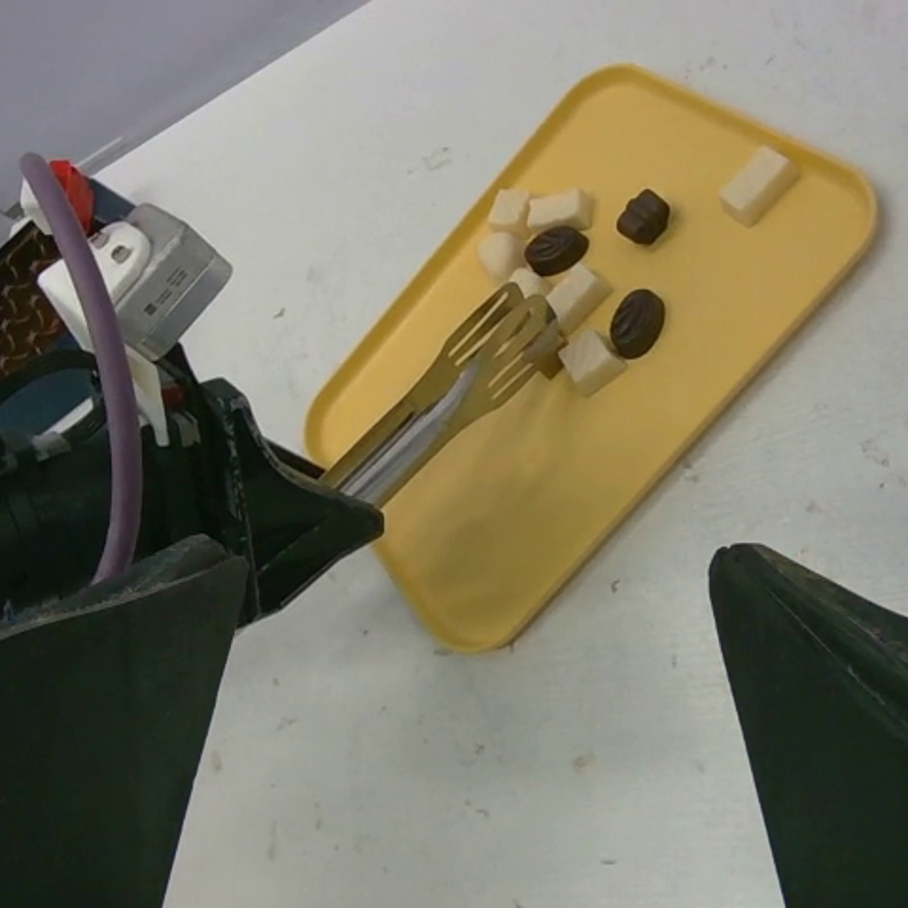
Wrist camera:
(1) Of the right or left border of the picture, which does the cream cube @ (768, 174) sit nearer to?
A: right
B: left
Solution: A
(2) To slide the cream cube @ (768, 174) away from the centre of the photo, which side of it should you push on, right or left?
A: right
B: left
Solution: B
